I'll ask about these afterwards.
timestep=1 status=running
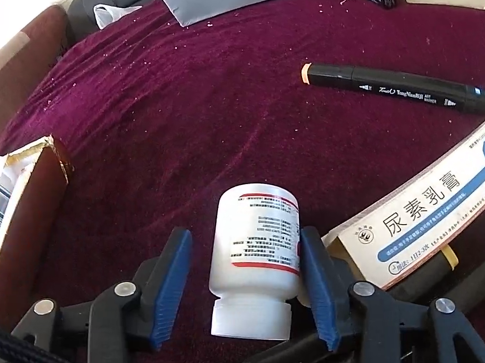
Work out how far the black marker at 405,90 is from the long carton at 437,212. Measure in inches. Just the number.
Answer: 3
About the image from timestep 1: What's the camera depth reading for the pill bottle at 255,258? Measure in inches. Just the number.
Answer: 4
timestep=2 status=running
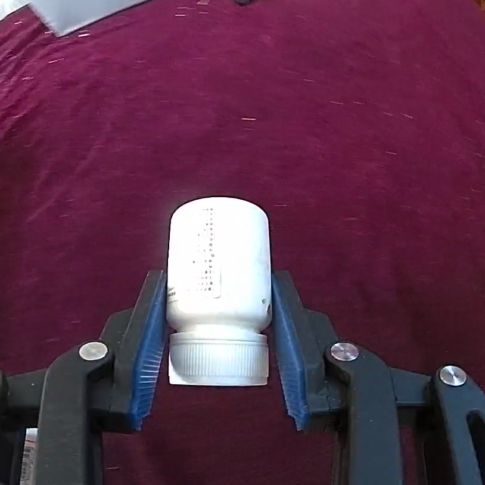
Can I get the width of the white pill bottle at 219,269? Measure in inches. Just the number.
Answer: 1
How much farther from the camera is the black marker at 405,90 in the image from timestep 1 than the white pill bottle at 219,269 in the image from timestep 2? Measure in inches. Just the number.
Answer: 2
